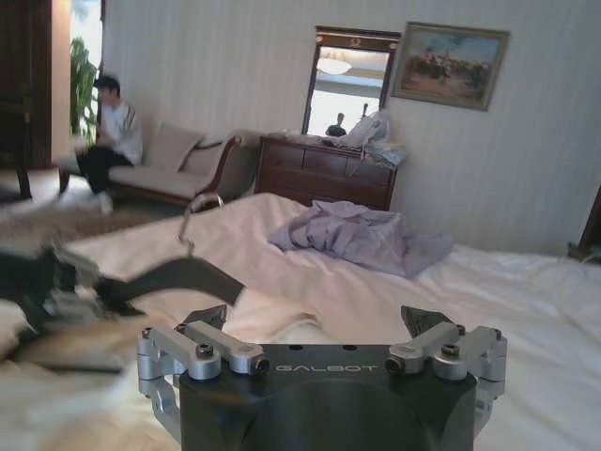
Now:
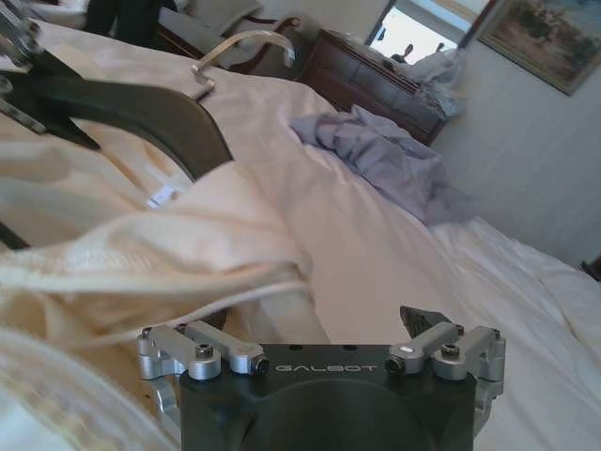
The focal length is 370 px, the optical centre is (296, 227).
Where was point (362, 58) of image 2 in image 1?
[305, 146]
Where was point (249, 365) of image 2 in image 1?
moved
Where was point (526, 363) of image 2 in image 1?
[527, 368]
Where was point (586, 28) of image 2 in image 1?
[471, 58]
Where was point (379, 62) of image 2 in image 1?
[320, 143]
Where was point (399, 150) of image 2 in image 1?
[363, 225]
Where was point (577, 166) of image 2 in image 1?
[523, 162]
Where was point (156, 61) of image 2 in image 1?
[148, 236]
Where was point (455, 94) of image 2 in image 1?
[394, 144]
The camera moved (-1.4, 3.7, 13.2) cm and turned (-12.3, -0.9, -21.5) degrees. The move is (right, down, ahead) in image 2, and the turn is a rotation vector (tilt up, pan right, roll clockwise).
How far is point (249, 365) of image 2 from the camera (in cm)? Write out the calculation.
Same point in image 1: it moved, so can't triangulate
Depth by eye ~ 11.4 cm
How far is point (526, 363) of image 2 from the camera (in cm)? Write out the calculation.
Same point in image 1: (527, 368)
Lens distortion: small
Corrected for the turn = (527, 368) rotated by (12.3, 0.9, 21.5) degrees = (468, 354)
Parallax in x = 468 - 526 = -58 px
Pixels from centre = 468 - 296 = 172 px
Depth = (focal length * move right - pixels from centre * move ahead) / parallax = (370 * (-1.4) - 172 * 13.2) / (-58) = (-518 - 2270.4) / (-58) = -2788.4 / (-58) = 48.1 cm
